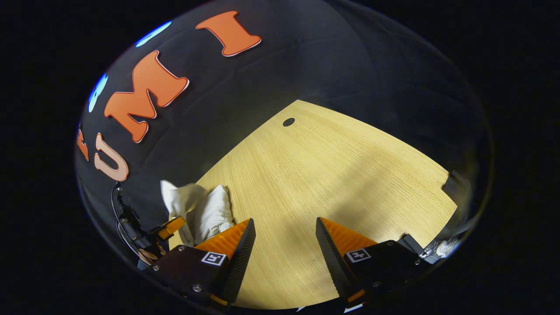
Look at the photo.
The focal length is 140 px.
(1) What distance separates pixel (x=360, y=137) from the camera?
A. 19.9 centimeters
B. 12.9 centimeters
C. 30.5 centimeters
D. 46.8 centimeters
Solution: C
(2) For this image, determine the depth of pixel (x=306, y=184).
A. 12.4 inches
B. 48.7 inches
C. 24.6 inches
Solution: A
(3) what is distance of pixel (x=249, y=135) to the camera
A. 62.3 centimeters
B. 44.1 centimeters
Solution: A
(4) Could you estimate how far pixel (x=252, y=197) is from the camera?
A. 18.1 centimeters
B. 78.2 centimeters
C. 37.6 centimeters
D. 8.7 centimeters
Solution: C
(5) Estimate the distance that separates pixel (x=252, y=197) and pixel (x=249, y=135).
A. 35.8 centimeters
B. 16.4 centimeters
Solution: A
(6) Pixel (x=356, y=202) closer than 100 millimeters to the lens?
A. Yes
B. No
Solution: B
